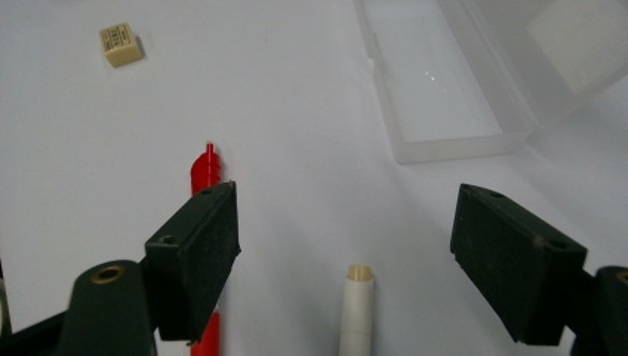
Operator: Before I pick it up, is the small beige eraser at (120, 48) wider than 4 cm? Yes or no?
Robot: no
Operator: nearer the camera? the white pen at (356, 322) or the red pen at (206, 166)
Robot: white pen
